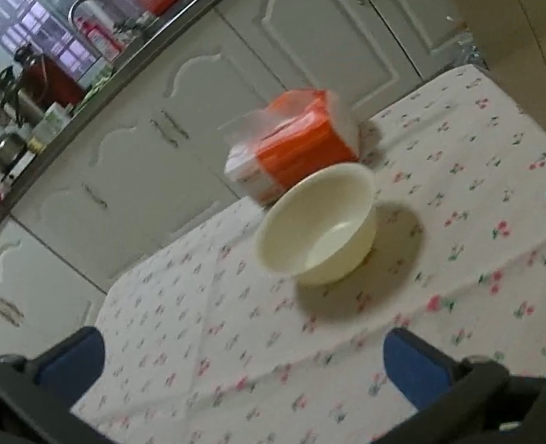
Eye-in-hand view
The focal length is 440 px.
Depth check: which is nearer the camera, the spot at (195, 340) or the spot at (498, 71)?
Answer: The spot at (195, 340).
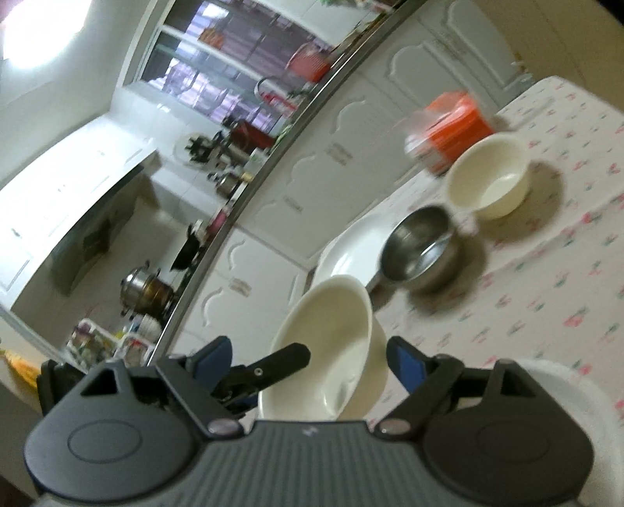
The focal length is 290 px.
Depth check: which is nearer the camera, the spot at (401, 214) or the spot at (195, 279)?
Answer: The spot at (401, 214).
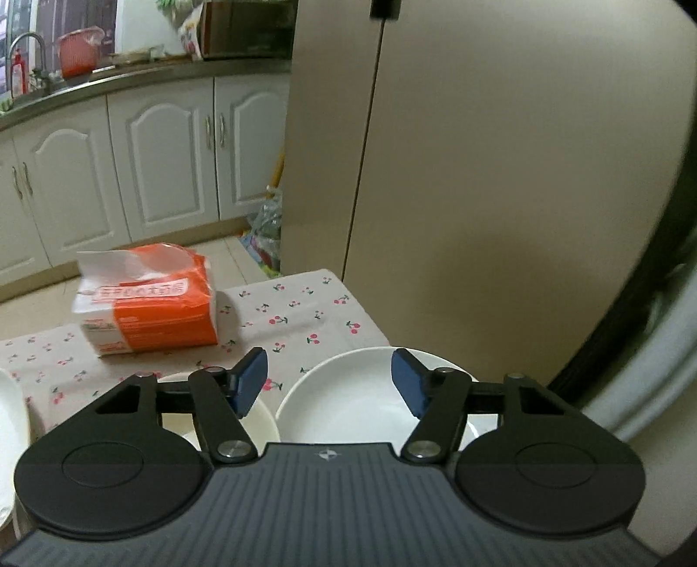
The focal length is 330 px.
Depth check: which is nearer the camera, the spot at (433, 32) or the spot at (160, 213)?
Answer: The spot at (433, 32).
